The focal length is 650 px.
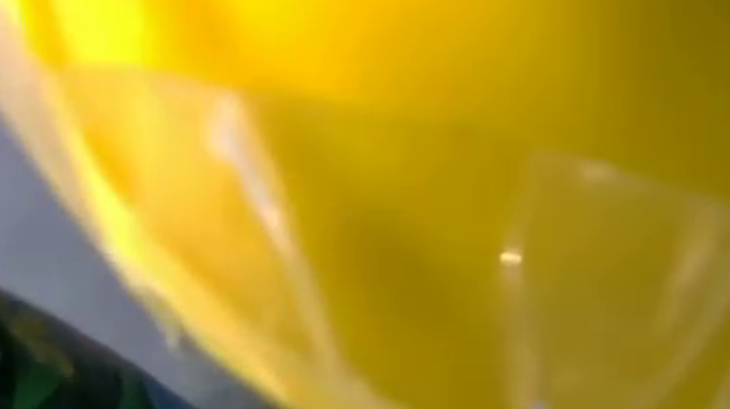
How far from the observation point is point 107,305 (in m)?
0.284

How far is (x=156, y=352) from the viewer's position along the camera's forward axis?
0.267 m

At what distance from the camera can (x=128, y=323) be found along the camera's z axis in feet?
0.912

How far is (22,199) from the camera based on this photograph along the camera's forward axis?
0.323 metres
